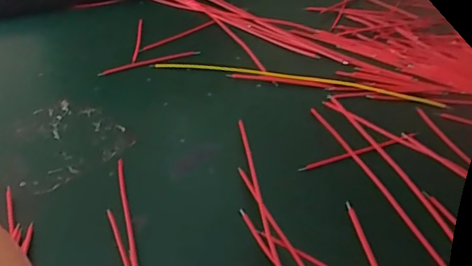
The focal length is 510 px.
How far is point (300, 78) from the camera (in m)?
0.22
